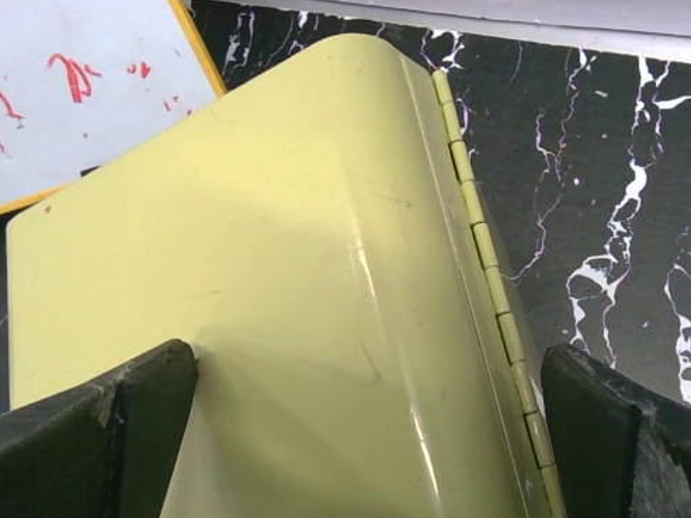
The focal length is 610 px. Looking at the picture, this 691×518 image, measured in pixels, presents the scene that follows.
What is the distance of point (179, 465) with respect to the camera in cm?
15.0

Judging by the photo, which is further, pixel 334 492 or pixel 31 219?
pixel 31 219

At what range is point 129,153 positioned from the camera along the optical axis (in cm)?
18.2

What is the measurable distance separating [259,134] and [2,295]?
0.384 meters

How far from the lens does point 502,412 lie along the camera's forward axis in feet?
0.423

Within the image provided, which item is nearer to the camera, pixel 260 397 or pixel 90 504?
pixel 90 504

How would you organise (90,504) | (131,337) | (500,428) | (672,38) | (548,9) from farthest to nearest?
(548,9)
(672,38)
(131,337)
(500,428)
(90,504)

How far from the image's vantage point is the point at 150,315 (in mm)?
166

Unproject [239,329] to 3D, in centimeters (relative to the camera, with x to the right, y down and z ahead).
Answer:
(-2.5, 1.7, 14.9)

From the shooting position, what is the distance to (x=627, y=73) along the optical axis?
0.333m

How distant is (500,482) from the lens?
11.9 cm

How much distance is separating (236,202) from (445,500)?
87 mm

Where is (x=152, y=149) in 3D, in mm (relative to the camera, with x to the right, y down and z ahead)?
(-54, -30, 177)

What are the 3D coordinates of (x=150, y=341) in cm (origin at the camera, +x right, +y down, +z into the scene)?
(-5.1, 2.2, 16.4)

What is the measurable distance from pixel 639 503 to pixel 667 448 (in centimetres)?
1.4

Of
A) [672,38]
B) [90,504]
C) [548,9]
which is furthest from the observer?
[548,9]

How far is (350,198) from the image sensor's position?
0.456 feet

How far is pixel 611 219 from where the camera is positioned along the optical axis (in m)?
0.313

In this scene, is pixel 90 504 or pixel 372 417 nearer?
pixel 90 504

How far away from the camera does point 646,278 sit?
29.8 centimetres

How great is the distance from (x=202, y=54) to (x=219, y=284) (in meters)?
0.250

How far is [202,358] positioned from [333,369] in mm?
38

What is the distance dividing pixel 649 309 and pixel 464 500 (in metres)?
0.222
